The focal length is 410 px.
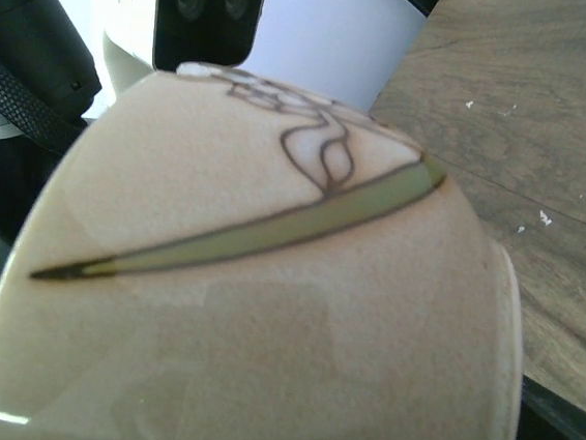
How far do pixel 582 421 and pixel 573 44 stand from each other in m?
0.42

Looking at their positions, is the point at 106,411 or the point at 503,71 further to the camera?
the point at 503,71

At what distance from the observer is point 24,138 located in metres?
0.19

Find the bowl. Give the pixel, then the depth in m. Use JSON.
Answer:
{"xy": [257, 324], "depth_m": 0.051}

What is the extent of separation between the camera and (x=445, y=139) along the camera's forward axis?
0.46 m

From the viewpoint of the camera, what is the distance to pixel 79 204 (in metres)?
0.05

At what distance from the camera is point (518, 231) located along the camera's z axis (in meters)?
0.33

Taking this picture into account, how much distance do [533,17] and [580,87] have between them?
13.1cm

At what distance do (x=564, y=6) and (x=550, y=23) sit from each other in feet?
0.06

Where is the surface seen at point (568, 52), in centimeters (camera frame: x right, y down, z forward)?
(25.1, -15.3, 36.6)

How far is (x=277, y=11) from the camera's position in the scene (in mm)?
625

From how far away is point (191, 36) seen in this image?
0.397 feet

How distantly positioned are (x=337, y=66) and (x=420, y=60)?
0.15 metres

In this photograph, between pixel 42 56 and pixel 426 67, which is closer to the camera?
pixel 42 56

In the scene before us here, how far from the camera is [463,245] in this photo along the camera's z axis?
6.4cm

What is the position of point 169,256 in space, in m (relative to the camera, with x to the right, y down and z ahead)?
(-0.016, 0.005, 0.051)

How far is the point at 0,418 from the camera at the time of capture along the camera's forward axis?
1.76 inches

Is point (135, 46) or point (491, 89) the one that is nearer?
point (135, 46)
